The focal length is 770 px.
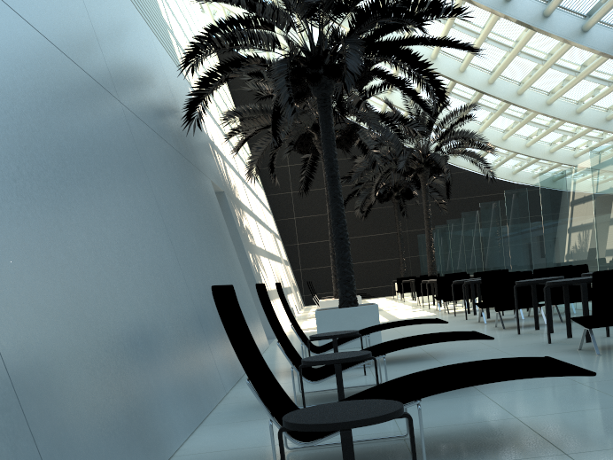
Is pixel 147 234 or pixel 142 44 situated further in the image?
pixel 142 44

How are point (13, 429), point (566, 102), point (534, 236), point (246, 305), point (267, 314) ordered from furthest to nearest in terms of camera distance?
point (566, 102), point (534, 236), point (246, 305), point (267, 314), point (13, 429)

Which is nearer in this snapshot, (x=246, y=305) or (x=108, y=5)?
(x=108, y=5)

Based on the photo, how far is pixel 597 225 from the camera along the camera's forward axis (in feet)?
39.5

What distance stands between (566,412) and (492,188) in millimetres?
32985

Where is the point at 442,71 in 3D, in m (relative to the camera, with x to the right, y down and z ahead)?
(4.20, -4.79, 24.93)

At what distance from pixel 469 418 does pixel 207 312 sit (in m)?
4.31

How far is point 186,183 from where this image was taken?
11269mm

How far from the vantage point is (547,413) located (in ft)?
17.4

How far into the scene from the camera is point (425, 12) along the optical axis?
12706 mm

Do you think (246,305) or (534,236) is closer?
(246,305)

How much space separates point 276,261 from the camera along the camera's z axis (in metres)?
26.9

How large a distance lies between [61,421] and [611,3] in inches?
641

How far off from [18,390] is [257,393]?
4.27ft

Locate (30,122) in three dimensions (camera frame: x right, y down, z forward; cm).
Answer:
(-174, -66, 509)

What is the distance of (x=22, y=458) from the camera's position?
3128 millimetres

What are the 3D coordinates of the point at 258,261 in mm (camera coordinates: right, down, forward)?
(-1173, 787, 18947)

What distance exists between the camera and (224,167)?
62.5 feet

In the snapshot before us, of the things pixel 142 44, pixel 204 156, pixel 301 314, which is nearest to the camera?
pixel 142 44

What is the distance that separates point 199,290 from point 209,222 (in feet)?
11.0

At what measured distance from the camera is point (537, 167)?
119 feet

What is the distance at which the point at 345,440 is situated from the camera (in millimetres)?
3118

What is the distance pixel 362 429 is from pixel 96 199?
8.64 feet
